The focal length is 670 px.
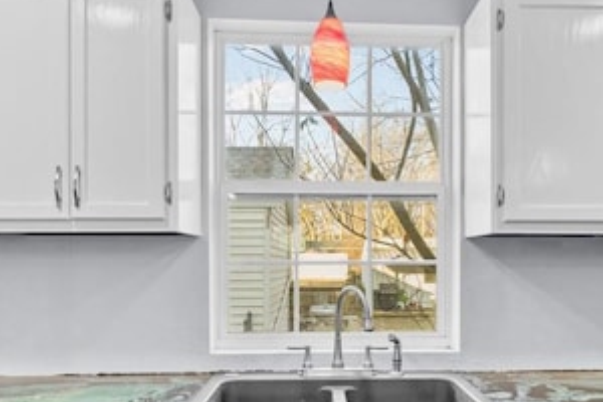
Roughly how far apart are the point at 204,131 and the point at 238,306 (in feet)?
2.15

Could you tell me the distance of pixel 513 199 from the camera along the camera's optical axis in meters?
2.13

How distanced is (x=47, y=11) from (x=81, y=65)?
0.20 metres

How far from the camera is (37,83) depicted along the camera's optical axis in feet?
7.01

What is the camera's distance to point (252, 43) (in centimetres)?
261

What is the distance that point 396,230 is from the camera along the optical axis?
255 centimetres

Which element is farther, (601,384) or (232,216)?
(232,216)

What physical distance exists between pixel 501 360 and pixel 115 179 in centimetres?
149

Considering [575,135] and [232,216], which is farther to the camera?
[232,216]

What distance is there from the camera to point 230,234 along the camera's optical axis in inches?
99.8

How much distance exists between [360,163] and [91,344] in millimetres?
1187

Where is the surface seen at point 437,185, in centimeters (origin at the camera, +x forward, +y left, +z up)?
(253, -52, 5)

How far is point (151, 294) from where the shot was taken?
245 cm

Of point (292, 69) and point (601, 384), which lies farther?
point (292, 69)

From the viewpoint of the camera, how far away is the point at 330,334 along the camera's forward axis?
8.16 ft

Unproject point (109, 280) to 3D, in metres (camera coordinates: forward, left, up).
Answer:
(2.45, 0.69, -0.29)

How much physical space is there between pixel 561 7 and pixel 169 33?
1.24 m

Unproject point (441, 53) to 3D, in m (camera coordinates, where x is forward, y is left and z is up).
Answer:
(2.60, -0.54, 0.56)

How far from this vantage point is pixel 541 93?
2143 mm

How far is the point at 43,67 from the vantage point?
2.14m

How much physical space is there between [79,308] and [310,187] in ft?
3.08
